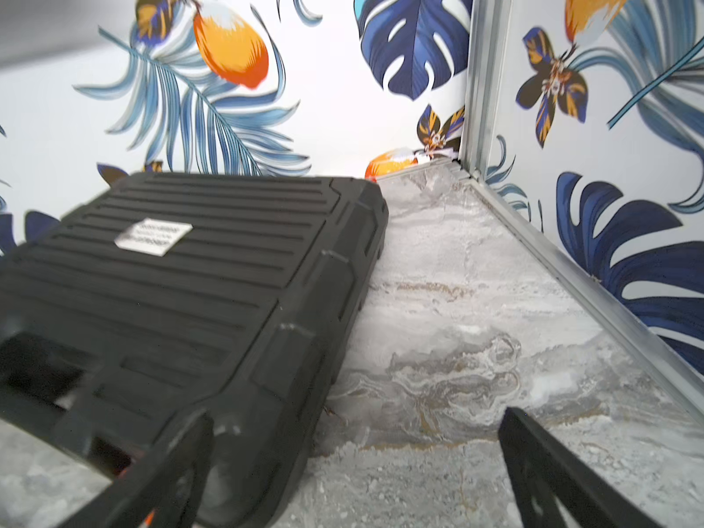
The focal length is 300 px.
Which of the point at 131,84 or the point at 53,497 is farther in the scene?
the point at 131,84

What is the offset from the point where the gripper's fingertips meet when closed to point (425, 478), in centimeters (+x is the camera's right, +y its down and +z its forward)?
(4.3, 7.6, 8.9)

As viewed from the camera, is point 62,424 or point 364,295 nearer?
point 62,424

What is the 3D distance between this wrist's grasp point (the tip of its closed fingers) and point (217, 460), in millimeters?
91

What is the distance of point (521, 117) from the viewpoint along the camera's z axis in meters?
0.355

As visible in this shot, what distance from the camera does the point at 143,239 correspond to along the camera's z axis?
28.6 cm

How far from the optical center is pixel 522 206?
1.261ft

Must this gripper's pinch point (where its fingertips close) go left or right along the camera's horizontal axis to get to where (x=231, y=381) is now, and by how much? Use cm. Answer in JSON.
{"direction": "left", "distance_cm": 7.0}

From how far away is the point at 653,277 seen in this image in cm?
24.1

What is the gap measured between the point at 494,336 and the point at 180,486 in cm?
23.3

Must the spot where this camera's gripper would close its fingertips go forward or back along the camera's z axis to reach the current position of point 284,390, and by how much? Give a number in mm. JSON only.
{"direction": "forward", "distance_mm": 72}

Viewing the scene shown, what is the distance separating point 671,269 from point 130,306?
417mm

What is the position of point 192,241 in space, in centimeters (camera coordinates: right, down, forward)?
(-14.4, -1.9, 27.2)

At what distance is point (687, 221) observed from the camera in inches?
8.26

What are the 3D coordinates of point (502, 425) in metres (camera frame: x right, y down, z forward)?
(0.050, 0.049, 0.096)

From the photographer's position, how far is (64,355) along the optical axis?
205mm

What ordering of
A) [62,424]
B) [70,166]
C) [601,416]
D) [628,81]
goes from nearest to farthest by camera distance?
[62,424] → [601,416] → [628,81] → [70,166]

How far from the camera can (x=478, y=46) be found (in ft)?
1.263

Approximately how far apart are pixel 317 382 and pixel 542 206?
328 mm

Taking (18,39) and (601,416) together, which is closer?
(601,416)

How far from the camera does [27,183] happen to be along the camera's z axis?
1.441 feet

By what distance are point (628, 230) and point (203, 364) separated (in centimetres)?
35.1

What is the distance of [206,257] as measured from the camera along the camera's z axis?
0.824 ft

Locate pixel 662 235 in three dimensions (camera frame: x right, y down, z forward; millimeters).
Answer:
(248, -21, 228)

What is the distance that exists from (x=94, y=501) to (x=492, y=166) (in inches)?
18.97

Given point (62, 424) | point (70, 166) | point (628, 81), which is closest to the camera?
point (62, 424)

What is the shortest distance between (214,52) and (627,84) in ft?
1.536
